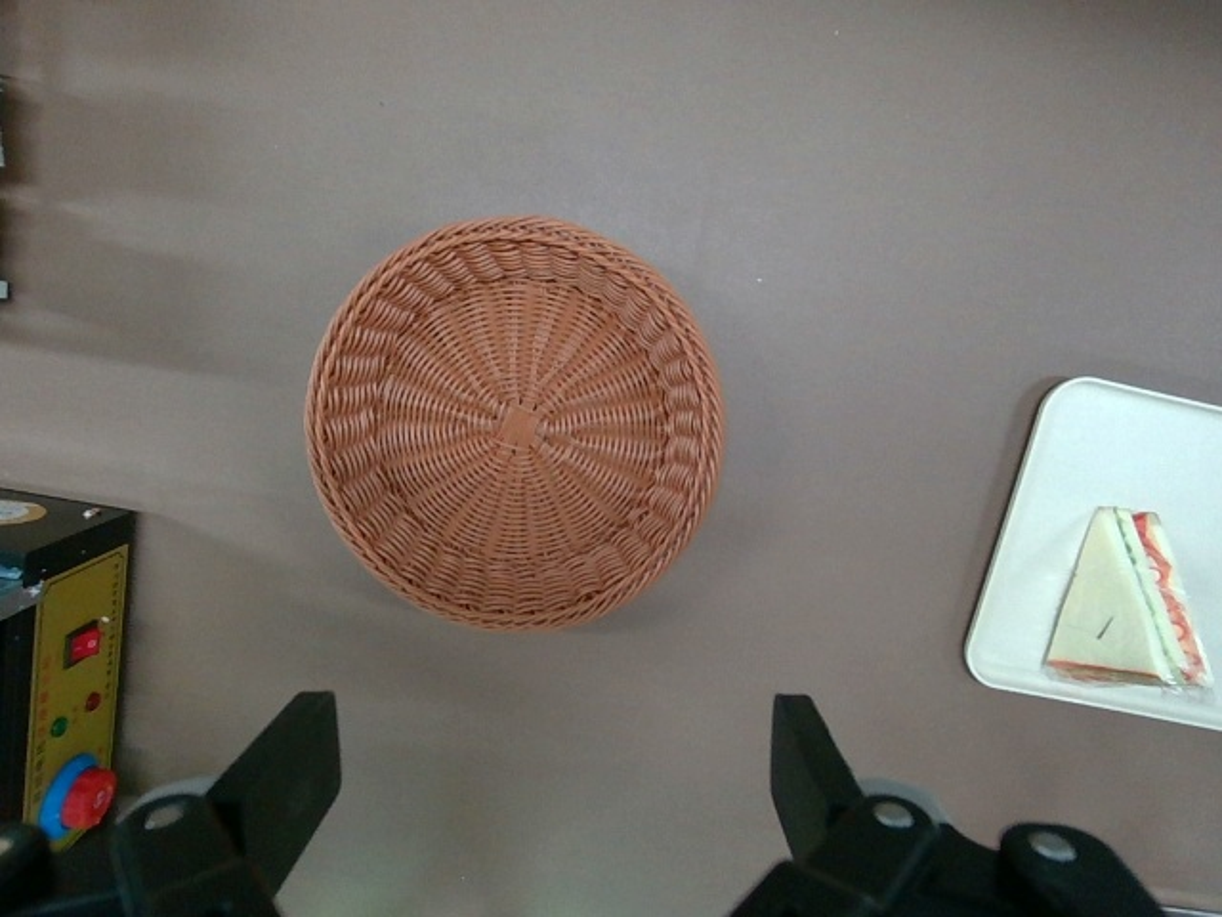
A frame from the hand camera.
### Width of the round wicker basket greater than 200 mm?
Yes

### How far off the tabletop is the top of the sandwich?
It reaches 104 mm.

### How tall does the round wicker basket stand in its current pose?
I'd say 54 mm.

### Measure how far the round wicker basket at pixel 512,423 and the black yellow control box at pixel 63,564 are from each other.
Around 314 mm, point to point.

